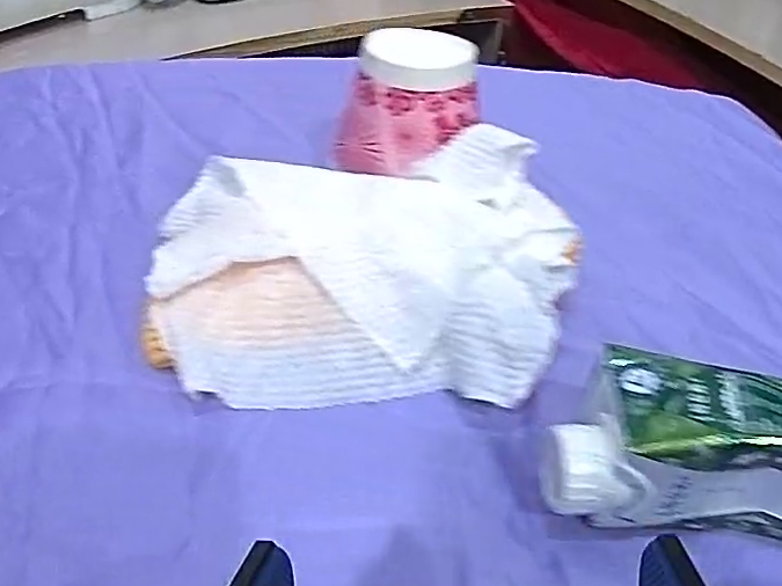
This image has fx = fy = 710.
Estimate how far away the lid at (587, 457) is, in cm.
21.5
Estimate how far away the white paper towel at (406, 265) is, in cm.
26.8
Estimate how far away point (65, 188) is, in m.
0.329
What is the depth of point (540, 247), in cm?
26.2
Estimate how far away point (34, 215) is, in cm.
31.0
